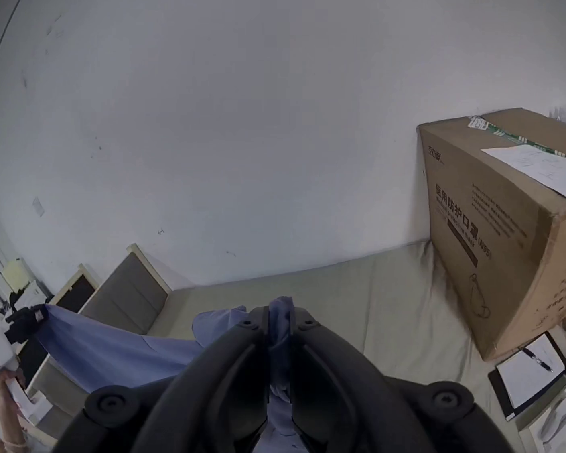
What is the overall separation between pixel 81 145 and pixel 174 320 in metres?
1.072

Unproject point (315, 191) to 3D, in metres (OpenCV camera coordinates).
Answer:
(0.124, -0.132, 0.864)

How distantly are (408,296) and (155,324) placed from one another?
1254 mm

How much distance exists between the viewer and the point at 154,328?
3.442ft

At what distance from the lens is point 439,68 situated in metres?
0.536

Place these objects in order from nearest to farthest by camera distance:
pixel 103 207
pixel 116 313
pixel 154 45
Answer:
pixel 154 45
pixel 116 313
pixel 103 207

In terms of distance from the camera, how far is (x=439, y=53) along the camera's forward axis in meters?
0.505

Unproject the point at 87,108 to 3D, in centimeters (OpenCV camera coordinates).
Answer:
(-95.9, -56.6, 73.7)

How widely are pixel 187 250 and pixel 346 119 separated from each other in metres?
0.965

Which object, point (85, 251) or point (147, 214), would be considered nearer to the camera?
point (147, 214)

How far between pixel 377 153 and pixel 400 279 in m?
0.477

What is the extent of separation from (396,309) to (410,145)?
581 mm

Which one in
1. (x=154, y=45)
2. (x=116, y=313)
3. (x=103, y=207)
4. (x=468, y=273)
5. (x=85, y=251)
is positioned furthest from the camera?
(x=85, y=251)

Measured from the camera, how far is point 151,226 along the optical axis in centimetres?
106.8

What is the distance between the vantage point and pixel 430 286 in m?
0.704

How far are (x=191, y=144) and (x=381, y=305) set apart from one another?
932 mm

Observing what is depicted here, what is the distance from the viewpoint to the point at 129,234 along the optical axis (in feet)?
3.686

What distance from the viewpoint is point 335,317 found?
2.544 ft

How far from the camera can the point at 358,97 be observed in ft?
2.149

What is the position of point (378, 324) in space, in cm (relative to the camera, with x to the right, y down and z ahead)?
(31.9, 32.9, 67.7)

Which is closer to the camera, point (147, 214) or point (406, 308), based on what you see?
point (406, 308)

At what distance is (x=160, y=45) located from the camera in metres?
0.594

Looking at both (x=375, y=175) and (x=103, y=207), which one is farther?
(x=103, y=207)
